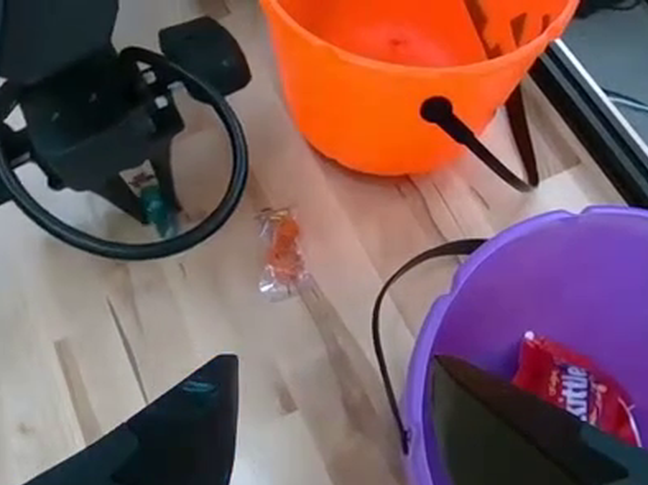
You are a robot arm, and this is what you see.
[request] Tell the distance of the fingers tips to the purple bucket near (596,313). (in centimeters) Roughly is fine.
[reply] 24
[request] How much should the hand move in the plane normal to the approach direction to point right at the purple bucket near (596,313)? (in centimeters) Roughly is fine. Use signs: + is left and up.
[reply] (-15, -6)
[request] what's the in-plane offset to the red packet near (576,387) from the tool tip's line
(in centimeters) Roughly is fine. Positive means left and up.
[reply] (-15, -10)
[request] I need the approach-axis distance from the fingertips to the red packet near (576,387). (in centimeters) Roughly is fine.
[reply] 17
